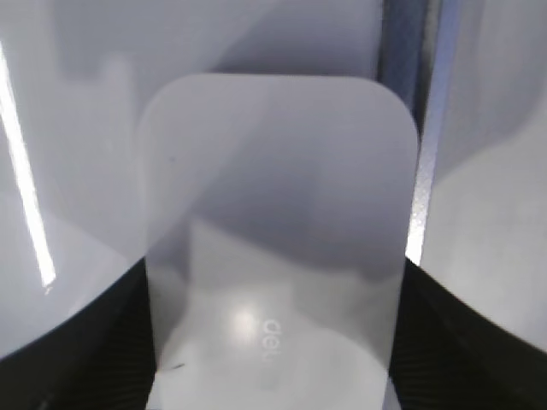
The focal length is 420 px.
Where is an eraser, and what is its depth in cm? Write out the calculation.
Pixel: (279, 239)
Opposite edges: (155, 242), (405, 242)
Apparent span = 405 - 155 = 250 px
True span ≈ 5.6 cm
Distance from the camera = focal length * true span / apparent span = 420 * 5.6 / 250 = 9.4 cm
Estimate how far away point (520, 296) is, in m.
0.148
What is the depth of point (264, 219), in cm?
9.3
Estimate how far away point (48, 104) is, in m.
0.119
